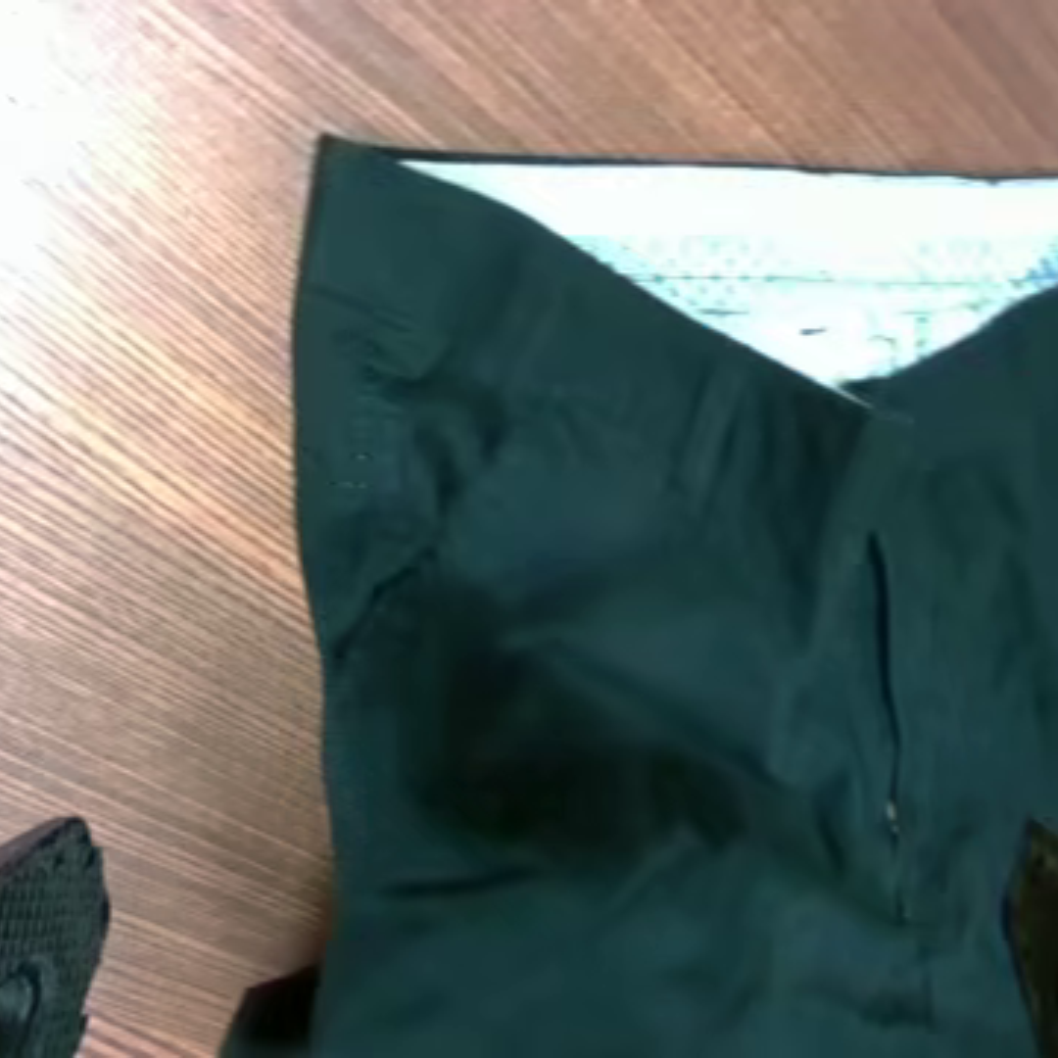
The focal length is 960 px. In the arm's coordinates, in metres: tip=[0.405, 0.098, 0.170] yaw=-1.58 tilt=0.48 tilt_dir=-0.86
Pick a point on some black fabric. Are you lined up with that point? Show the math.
Black fabric: pixel (768, 630)
Spot straight below the gripper: (321, 561)
Offset right in the picture ≈ 0.142 m
Offset up in the picture ≈ -0.031 m
Picture right, in the arm's axes = (cos(yaw), sin(yaw)) = (cos(-1.58), sin(-1.58)) = (-0.009, -1.000)
Picture up, in the arm's axes = (-sin(yaw), cos(yaw)) = (1.000, -0.009)
Move = offset right · picture right + offset up · picture up = 0.142 · (-0.009, -1.000) + (-0.031) · (1.000, -0.009) = (-0.032, -0.142) m
Goal = tip + move = (0.405, 0.098) + (-0.032, -0.142) = (0.373, -0.044) m
Distance to move = √((-0.032)² + (-0.142)²) = 0.146 m
Lined up (within 0.02 m)? 0.146 ≥ 0.02, so no
